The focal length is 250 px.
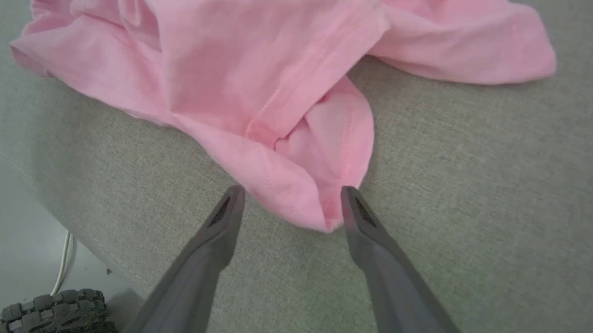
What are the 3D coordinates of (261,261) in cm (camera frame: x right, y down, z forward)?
(-1.9, 5.0, 13.2)

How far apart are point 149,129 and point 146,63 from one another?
0.137 ft

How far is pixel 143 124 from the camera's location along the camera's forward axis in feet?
0.537

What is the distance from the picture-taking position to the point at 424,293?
63 millimetres

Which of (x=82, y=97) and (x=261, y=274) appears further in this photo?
(x=82, y=97)

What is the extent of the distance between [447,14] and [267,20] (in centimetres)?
11.4

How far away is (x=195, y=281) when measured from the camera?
67 mm

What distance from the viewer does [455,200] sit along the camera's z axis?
0.120 meters

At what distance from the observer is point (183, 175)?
15.0 cm

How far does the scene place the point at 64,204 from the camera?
171mm

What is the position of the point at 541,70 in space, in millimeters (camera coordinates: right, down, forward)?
(129, -51, 126)

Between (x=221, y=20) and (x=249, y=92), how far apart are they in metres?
0.034

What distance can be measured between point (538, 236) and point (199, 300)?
0.143 meters

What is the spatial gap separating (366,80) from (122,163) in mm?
163

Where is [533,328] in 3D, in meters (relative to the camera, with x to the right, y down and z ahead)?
(0.102, 0.070, 0.104)

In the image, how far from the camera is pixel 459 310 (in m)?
0.111

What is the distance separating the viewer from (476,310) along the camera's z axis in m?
0.109

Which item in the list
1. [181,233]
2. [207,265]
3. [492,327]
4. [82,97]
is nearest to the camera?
[207,265]

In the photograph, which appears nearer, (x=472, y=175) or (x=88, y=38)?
(x=472, y=175)

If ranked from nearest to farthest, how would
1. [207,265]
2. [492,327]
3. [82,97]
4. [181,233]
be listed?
[207,265] → [492,327] → [181,233] → [82,97]

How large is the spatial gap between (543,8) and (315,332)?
0.235 m

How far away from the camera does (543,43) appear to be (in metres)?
0.124
